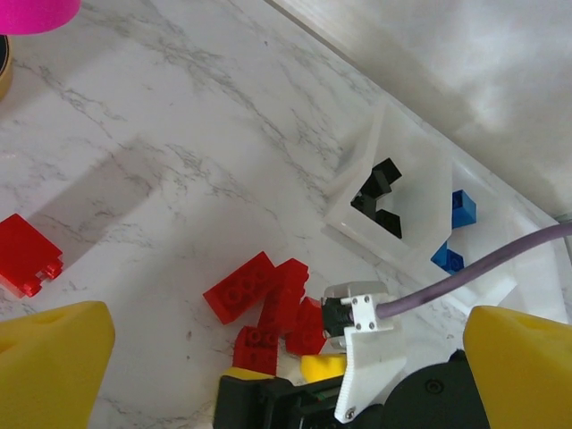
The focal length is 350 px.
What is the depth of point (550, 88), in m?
0.577
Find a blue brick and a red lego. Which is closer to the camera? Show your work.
Blue brick: at (463, 216), depth ~ 46.4 cm
Red lego: at (256, 344), depth ~ 28.5 cm
Comparison: 28.5 < 46.4
Answer: red lego
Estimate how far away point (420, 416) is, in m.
0.127
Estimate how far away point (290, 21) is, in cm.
54.5
